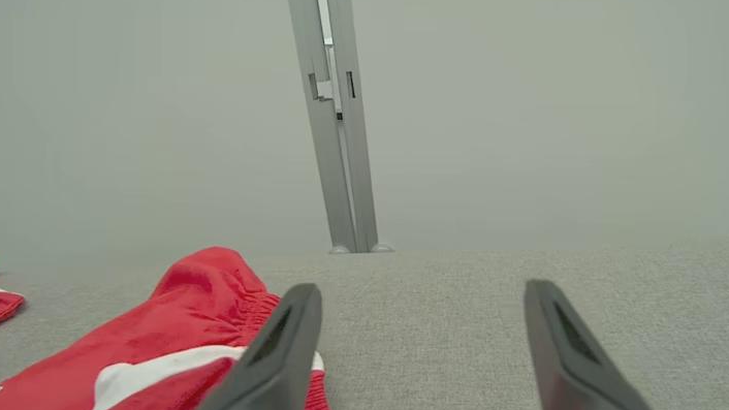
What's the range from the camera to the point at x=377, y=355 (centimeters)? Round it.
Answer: 32 cm
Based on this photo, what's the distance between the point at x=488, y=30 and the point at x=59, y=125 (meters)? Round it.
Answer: 0.65 m
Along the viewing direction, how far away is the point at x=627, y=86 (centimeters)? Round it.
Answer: 67 cm
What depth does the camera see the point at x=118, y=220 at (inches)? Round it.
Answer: 34 in
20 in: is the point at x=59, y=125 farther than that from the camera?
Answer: yes
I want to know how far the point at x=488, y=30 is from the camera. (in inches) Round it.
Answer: 27 in
